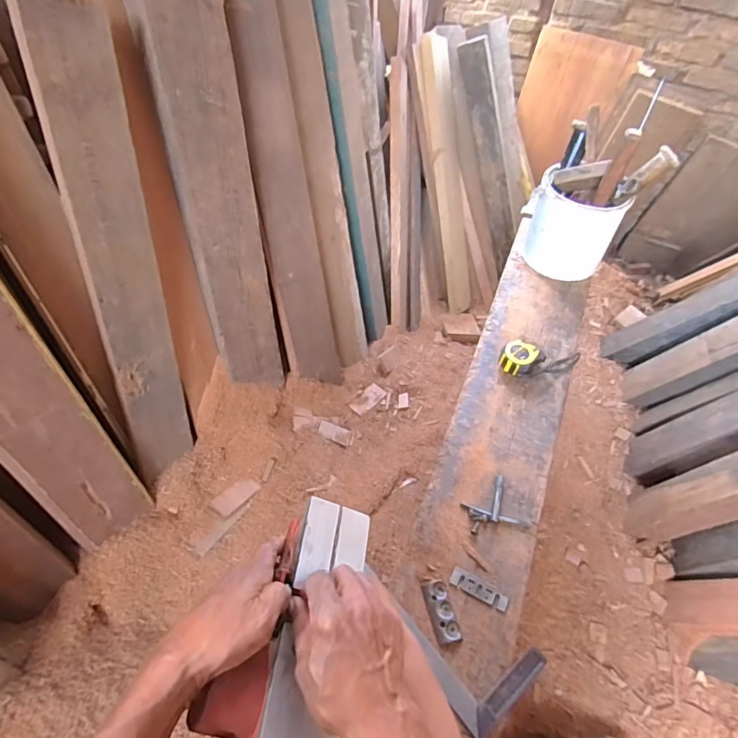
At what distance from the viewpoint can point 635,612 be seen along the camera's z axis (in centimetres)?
119.8

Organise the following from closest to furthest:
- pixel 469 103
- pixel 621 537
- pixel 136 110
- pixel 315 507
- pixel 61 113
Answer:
pixel 315 507, pixel 61 113, pixel 136 110, pixel 621 537, pixel 469 103

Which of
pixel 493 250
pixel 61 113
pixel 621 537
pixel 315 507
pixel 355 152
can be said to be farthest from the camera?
pixel 493 250

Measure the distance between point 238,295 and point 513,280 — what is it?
586 mm

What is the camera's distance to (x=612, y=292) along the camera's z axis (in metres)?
1.86

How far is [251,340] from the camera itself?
1029mm

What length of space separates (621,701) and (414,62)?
5.594 feet

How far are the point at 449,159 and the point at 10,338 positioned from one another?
128.3 centimetres

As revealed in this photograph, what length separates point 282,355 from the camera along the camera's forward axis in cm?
113.4

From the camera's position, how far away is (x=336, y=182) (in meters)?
1.06

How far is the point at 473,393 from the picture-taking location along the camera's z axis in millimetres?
888

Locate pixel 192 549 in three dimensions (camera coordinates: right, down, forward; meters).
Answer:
(-0.320, 0.328, 0.887)

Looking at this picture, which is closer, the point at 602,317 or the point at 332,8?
the point at 332,8

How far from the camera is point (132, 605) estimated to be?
0.82 metres

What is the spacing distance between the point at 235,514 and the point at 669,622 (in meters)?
1.06

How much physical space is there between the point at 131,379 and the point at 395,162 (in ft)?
3.09

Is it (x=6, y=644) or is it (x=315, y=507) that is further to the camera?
(x=6, y=644)

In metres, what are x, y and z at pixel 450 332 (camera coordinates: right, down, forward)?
(0.260, -0.118, 1.564)

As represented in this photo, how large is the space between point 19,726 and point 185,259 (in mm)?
743

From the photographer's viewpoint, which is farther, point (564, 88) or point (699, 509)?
point (564, 88)

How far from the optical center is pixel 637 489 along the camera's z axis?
1.34 m

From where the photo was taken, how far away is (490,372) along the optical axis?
0.92m

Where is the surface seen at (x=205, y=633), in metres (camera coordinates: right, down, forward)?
(-0.130, 0.212, 0.390)
